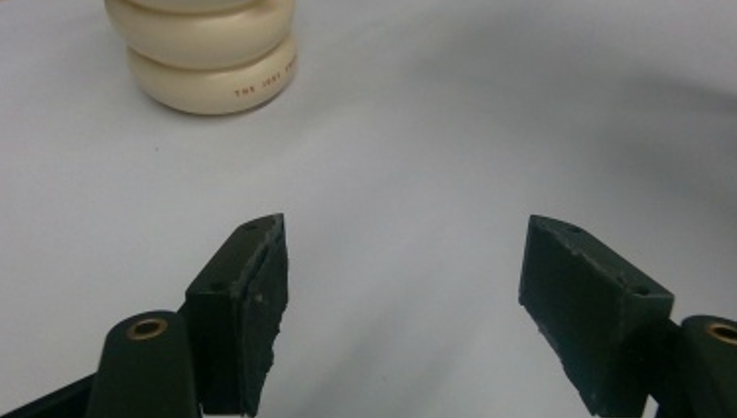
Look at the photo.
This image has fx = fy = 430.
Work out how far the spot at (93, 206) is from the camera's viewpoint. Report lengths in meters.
It's roughly 0.215 meters from the lens.
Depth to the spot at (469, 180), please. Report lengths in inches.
It's about 10.0 inches away.
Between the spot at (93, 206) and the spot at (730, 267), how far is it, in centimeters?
Roughly 34.4 centimeters in a straight line.
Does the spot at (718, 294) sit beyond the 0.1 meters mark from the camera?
Yes.
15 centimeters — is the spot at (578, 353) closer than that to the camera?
Yes.
